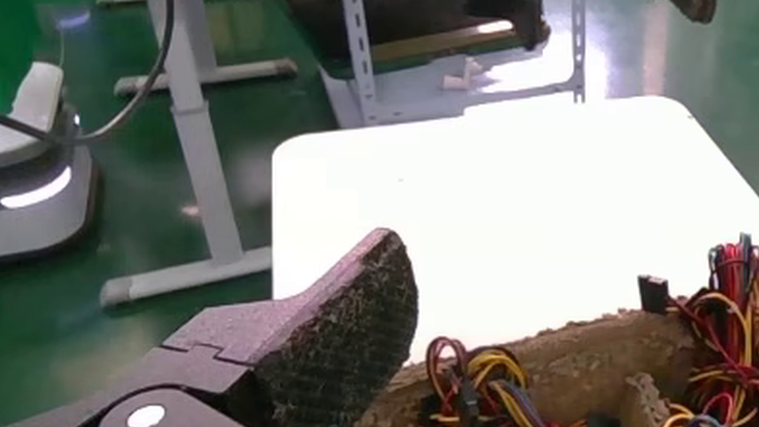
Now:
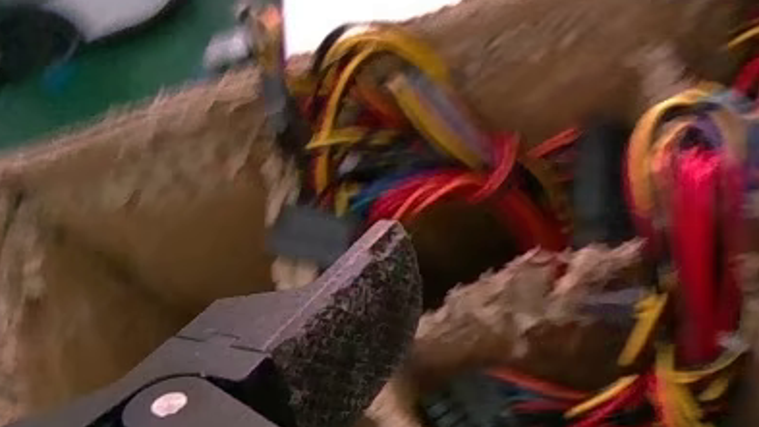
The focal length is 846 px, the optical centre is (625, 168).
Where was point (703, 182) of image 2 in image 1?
out of view
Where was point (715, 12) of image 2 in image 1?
[679, 355]
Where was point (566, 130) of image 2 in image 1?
[579, 421]
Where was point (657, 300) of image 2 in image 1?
out of view
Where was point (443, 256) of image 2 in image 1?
out of view
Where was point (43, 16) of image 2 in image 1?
out of view
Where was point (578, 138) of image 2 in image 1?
out of view
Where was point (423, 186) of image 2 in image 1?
out of view
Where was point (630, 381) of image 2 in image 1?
out of view
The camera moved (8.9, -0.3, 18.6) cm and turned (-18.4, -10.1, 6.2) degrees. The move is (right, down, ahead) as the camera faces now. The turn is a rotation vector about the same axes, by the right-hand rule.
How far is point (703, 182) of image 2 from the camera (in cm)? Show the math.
In image 1: out of view, so can't triangulate
Estimated depth ≈ 19.2 cm
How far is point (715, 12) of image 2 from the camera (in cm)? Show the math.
In image 1: (679, 355)
Lens distortion: small
Without the rotation = (679, 355) rotated by (18.4, 10.1, -6.2) degrees = (836, 66)
Parallax in x = 836 − 715 = 121 px
Pixels from centre = 836 − 625 = 211 px
Depth = (focal length × move right − pixels from centre × move ahead) ÷ parallax = (846 × 8.9 − 211 × 18.6) ÷ 121 = (7529.4 − 3924.6) ÷ 121 = 3604.8 ÷ 121 = 29.8 cm
